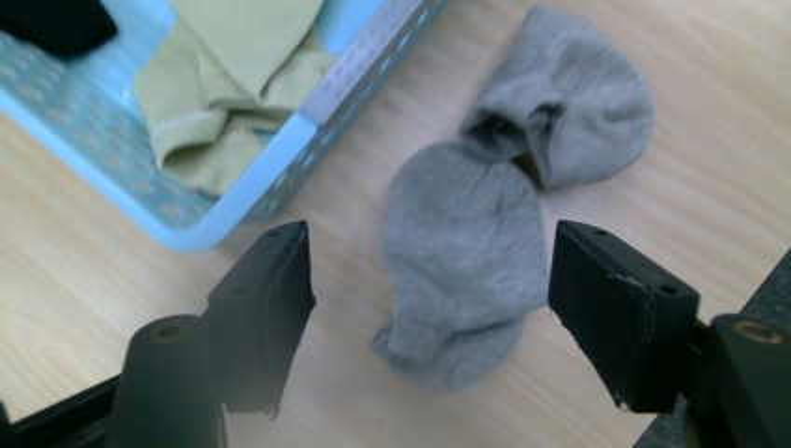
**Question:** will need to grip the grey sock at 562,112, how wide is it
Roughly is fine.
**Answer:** approx. 8 centimetres

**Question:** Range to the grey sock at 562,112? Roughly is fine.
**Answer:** approx. 20 centimetres

